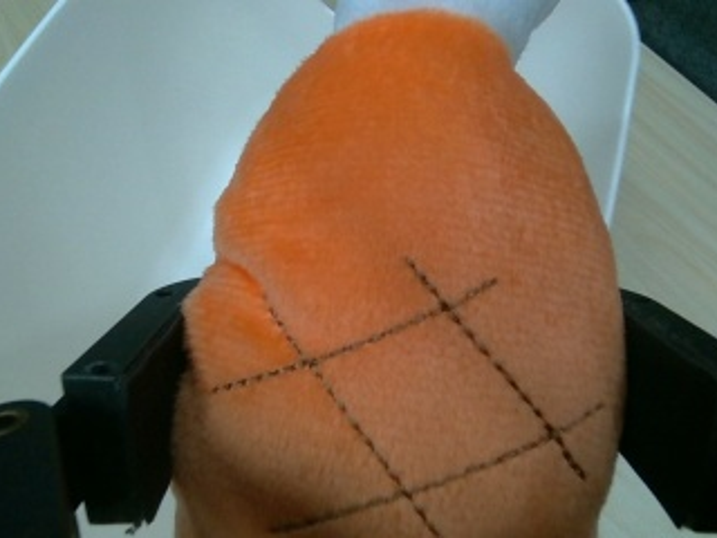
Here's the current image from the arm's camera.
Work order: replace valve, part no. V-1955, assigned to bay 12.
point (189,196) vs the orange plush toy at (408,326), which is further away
Point (189,196)

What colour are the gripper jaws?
Black

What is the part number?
The part number is V-1955.

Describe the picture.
A black gripper holds a soft orange plush object with dark crisscross stitching over a white container on a light wood-look surface.

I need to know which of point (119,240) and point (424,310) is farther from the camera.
Point (119,240)

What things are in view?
An orange plush object, black gripper jaws, a white container and a light wood-look surface are in view.

